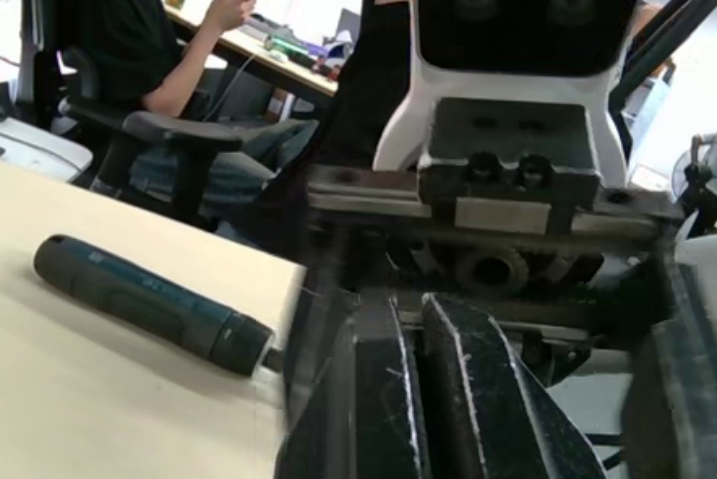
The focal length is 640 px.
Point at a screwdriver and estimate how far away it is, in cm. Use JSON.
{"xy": [112, 286], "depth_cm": 43.3}
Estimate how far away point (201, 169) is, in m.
1.061
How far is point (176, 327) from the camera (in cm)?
43.5
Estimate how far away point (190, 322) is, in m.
0.434
